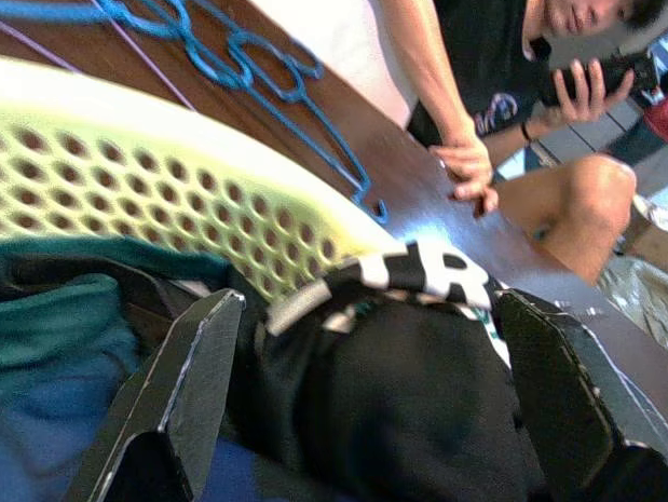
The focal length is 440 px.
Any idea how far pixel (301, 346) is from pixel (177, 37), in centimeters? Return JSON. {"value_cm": 30}
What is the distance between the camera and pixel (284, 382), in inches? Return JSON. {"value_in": 6}
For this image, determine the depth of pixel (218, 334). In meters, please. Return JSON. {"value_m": 0.09}
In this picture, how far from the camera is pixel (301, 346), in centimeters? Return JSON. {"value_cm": 16}
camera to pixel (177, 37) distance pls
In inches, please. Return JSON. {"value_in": 14}
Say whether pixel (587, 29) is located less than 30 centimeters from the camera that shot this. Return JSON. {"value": false}
